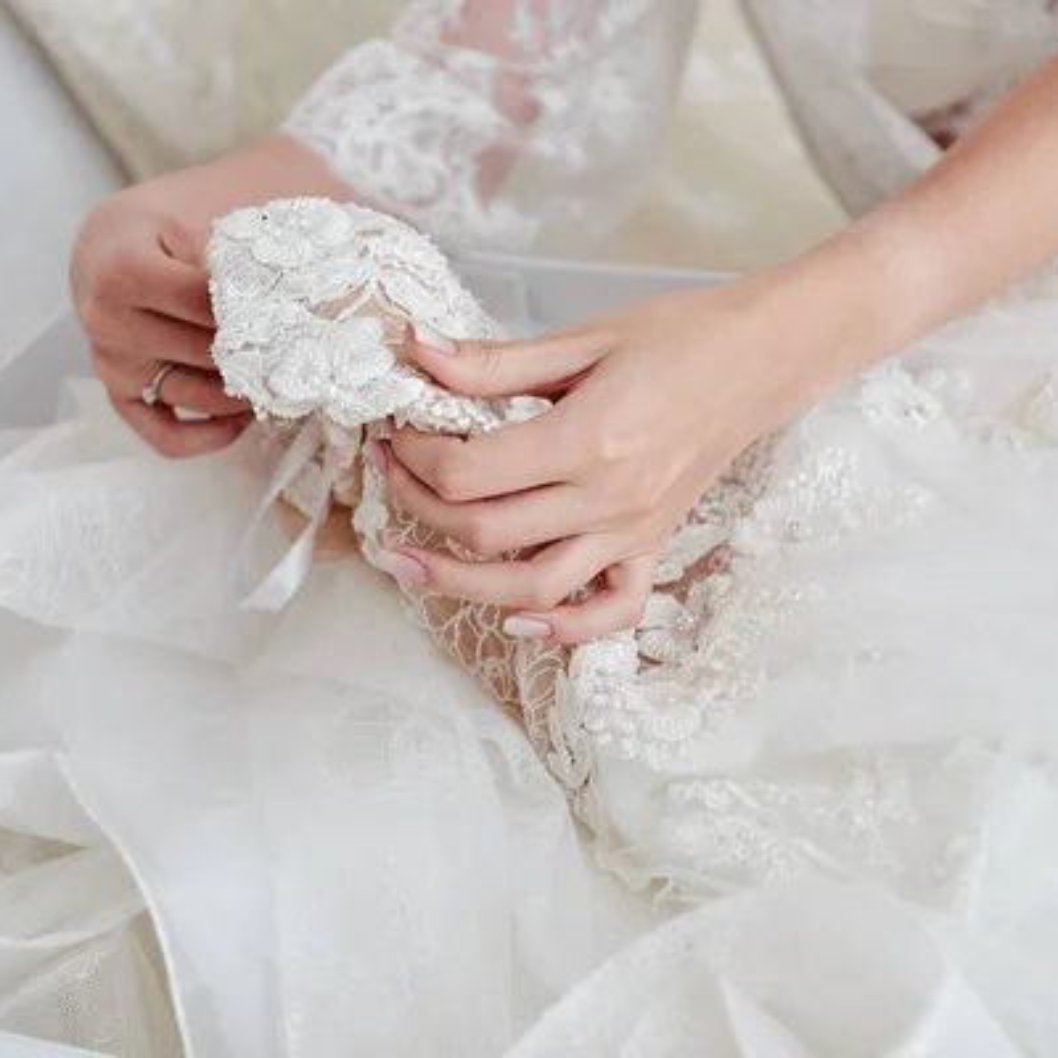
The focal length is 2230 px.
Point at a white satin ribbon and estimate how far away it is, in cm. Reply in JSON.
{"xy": [302, 546], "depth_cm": 65.0}
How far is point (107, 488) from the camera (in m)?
0.722
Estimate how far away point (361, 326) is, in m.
0.587
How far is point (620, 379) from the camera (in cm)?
59.6
